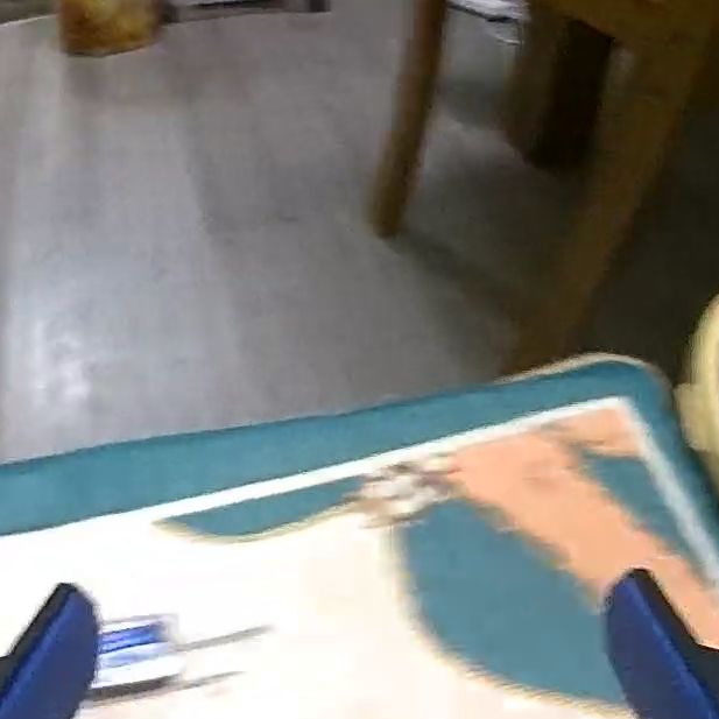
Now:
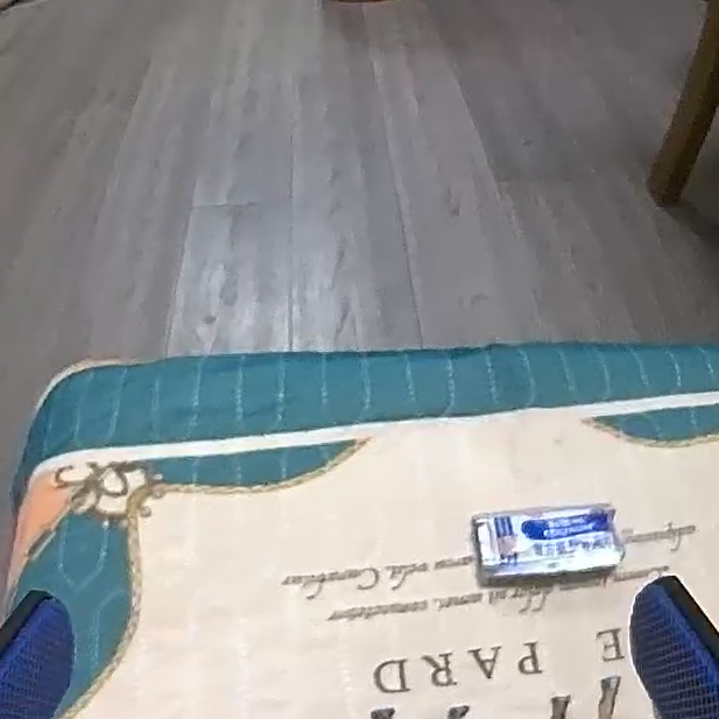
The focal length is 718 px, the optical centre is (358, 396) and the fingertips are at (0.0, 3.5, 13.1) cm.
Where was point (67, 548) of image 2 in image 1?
out of view
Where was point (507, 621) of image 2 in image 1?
out of view
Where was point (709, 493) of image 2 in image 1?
[290, 587]
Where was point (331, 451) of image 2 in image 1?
out of view
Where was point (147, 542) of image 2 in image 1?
out of view
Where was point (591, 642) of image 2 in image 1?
out of view
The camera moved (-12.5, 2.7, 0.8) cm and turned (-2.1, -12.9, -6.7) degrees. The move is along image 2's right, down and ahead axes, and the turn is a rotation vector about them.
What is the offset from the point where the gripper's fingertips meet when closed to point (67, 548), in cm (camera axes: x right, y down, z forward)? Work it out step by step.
In image 1: out of view, so can't triangulate
Estimated depth ≈ 27.5 cm
Right of the camera ≈ -12.1 cm
Down from the camera ≈ 6.3 cm
From the fingertips = (right, down, depth) - fingertips = (-12.1, 6.3, 27.5) - (0.0, 3.5, 13.1) = (-12.1, 2.8, 14.4) cm
Would closing now pinch that exact spot? no
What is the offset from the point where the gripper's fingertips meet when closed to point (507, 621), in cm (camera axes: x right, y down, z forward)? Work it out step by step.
In image 1: out of view, so can't triangulate
Estimated depth ≈ 25.6 cm
Right of the camera ≈ 5.6 cm
Down from the camera ≈ 8.5 cm
From the fingertips = (right, down, depth) - fingertips = (5.6, 8.5, 25.6) - (0.0, 3.5, 13.1) = (5.6, 5.0, 12.5) cm
Would closing now pinch that exact spot? no
